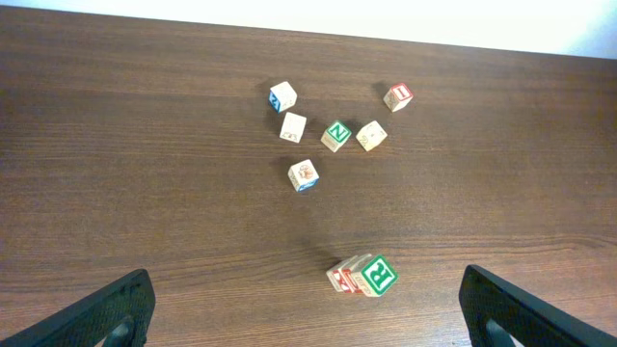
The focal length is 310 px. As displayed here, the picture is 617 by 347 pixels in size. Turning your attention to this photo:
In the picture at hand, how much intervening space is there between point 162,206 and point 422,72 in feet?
1.661

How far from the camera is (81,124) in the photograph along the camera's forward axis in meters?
0.418

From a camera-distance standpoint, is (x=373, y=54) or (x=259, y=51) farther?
(x=373, y=54)

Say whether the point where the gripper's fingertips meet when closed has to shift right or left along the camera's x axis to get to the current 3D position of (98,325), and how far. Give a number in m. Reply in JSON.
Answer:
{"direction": "left", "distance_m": 0.047}

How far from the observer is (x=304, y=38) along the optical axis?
56.2 centimetres

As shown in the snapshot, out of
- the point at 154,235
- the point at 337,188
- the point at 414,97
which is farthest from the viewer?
the point at 414,97

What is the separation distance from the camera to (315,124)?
1.635 feet

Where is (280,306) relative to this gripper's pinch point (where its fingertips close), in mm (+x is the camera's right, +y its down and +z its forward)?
(-36, 130, 291)

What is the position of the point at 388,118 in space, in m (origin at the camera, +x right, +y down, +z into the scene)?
(0.134, -0.096, 0.535)

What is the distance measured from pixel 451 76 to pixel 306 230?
0.428 meters

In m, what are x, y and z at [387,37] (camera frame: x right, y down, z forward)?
(0.150, -0.266, 0.604)

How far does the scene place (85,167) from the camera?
0.399m

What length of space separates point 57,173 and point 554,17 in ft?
2.874

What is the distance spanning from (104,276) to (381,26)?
0.580m

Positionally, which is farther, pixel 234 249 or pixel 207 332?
pixel 234 249

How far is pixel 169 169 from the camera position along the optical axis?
42.1 centimetres

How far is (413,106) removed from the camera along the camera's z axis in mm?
556

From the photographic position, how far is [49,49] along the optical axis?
0.449 m

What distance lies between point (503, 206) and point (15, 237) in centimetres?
67.8

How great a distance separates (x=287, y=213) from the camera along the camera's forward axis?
43.4 cm

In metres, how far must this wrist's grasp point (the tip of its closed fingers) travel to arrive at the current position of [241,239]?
0.328

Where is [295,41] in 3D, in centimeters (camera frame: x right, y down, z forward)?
(-2.5, -23.5, 55.4)

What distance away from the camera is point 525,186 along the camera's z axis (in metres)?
0.544

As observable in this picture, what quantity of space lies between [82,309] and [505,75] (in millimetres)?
773

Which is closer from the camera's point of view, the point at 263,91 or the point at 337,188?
the point at 337,188

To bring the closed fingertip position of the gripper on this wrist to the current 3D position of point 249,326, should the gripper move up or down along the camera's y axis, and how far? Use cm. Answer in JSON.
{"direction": "down", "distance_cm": 14.7}

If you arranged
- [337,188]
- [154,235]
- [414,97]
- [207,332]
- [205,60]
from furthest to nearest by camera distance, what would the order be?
[414,97] → [205,60] → [337,188] → [154,235] → [207,332]
